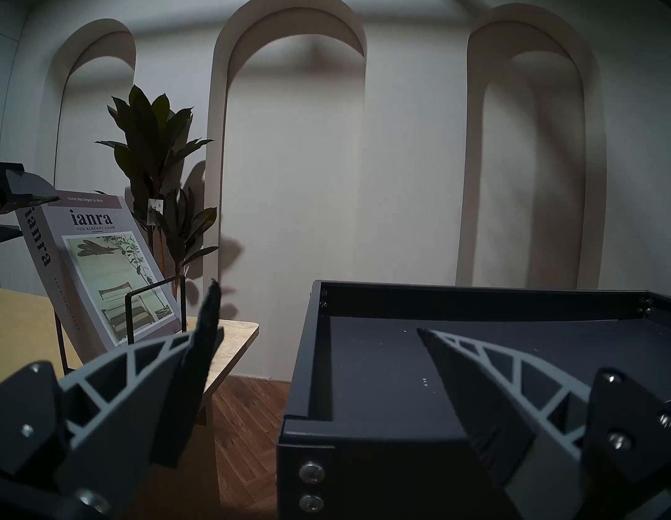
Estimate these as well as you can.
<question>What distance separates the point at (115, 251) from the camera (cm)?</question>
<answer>36.7 centimetres.</answer>
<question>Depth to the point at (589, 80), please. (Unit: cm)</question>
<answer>141.1 centimetres.</answer>
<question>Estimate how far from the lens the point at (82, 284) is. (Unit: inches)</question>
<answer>11.5 inches.</answer>
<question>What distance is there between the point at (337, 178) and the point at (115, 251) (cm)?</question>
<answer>137.1 centimetres.</answer>
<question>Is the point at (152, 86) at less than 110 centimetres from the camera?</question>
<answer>No.</answer>
